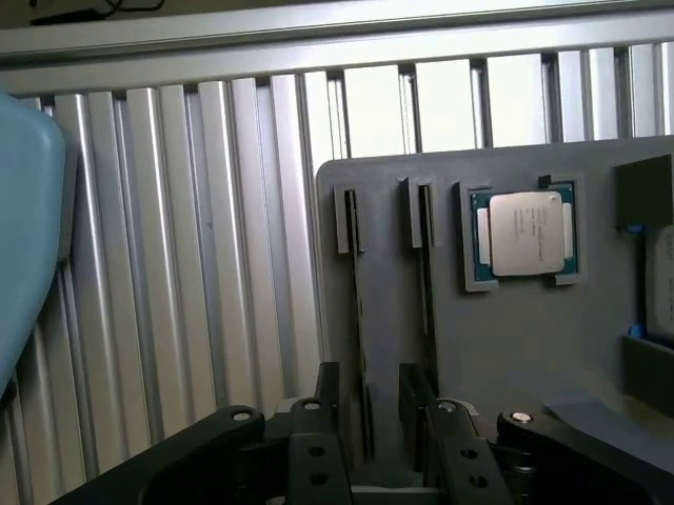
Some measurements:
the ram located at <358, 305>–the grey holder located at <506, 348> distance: 9 cm
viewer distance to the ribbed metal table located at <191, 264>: 24 cm
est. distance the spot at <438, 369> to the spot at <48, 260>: 21 cm
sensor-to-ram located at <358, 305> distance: 22 cm
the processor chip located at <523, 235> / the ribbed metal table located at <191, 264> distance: 18 cm
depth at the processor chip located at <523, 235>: 21 cm
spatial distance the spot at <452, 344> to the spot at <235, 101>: 18 cm
